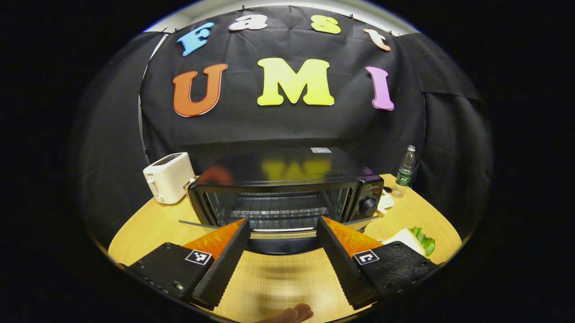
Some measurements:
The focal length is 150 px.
Q: Please determine whether the electric oven at column 287, row 190 is closer to the camera than the white toaster at column 168, row 177.
A: yes
Q: Please determine whether the surface at column 279, row 96 is closer to the camera than the surface at column 320, row 269.
A: no
Q: Please determine whether the surface at column 392, row 194 is closer to the camera than the surface at column 294, row 68.
A: yes
Q: Please determine whether the surface at column 400, row 176 is closer to the camera than the surface at column 238, row 217.
A: no
Q: Determine the distance from the white toaster at column 168, row 177 to the electric oven at column 287, row 190. Measure in millimetres. Number only.
A: 402
